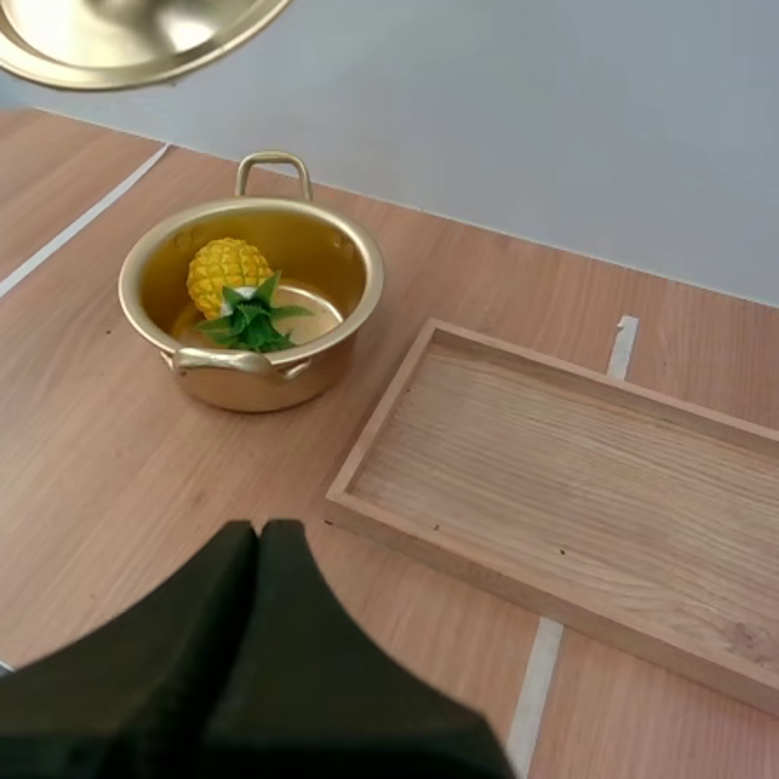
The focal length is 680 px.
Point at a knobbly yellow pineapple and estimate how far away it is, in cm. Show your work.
Pixel: (226, 261)
Edge pixels: (192, 298), (253, 247)
Apparent size = sqrt((253 - 192)**2 + (298 - 247)**2) = 80 px
True size ~ 5.4 cm
Depth = focal length * true size / apparent size = 680 * 5.4 / 80 = 45.9 cm
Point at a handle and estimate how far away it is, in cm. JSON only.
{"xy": [270, 157], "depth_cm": 47.9}
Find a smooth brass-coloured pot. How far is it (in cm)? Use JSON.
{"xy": [327, 258], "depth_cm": 48.2}
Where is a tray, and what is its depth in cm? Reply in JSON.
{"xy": [672, 527], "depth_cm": 37.3}
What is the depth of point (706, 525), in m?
0.374
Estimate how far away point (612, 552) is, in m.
0.363
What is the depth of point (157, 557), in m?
0.370
